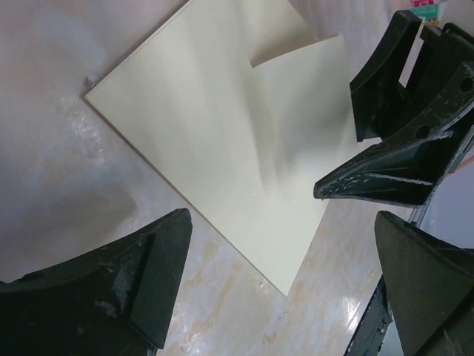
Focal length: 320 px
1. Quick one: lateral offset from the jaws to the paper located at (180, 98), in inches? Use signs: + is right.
-2.1
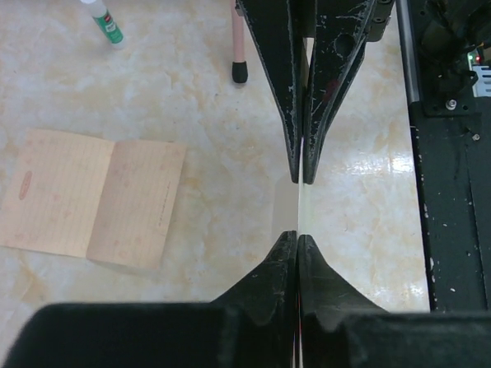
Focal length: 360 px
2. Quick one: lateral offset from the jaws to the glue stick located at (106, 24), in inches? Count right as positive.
-8.7
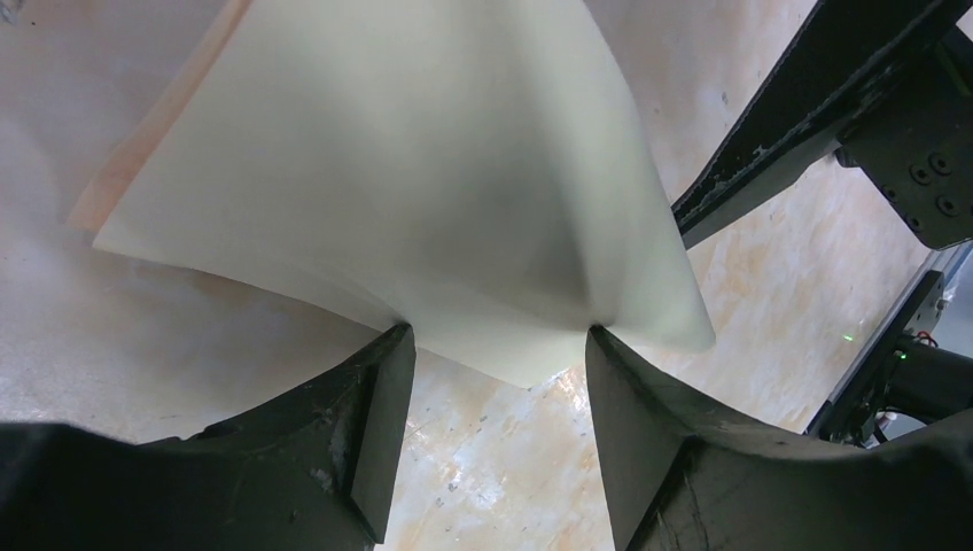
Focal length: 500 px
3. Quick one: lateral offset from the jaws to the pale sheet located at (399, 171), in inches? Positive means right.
-1.0
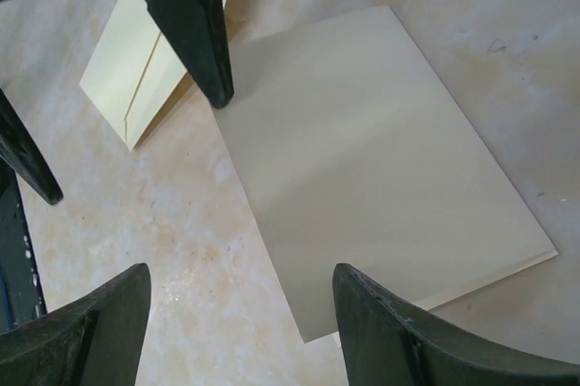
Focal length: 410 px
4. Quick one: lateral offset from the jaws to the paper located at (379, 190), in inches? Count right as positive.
+2.2
